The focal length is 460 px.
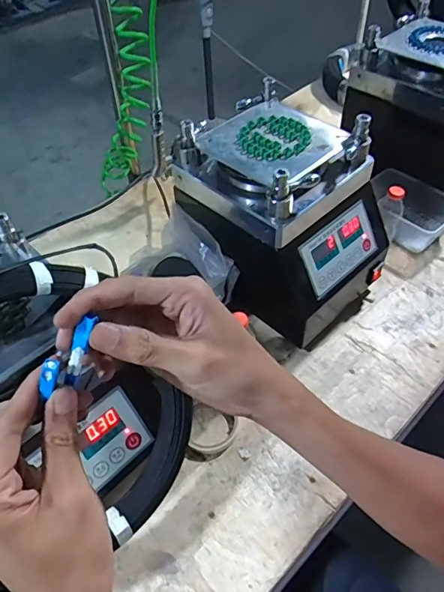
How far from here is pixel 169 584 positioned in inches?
21.52

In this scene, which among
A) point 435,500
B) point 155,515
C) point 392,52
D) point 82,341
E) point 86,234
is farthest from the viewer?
point 86,234

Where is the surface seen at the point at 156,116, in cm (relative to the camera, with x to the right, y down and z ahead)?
(-11.8, -32.4, 83.6)

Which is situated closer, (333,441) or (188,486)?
(333,441)

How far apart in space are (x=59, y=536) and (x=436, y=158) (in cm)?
95.1

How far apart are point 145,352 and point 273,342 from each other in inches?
20.11

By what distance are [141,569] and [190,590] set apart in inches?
2.54

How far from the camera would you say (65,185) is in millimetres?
2281

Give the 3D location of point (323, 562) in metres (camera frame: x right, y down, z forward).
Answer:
(0.145, 0.380, 0.660)

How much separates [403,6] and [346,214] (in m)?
1.23

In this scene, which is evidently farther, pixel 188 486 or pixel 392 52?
pixel 392 52

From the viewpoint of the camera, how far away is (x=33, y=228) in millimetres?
2151

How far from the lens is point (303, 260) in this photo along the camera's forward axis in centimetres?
65.2

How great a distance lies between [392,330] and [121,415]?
47.7cm

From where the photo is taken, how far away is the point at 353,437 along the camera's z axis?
1.114ft

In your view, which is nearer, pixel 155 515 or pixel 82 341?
pixel 82 341

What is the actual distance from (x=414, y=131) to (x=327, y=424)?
811 mm

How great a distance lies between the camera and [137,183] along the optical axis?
41.68 inches

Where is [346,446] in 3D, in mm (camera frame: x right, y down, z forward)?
(88, 106, 328)

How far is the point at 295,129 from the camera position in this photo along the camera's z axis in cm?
67.2

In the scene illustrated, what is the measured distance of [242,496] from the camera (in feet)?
2.00

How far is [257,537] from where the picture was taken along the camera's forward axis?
1.897 feet

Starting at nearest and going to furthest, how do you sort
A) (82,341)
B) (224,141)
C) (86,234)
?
(82,341) → (224,141) → (86,234)
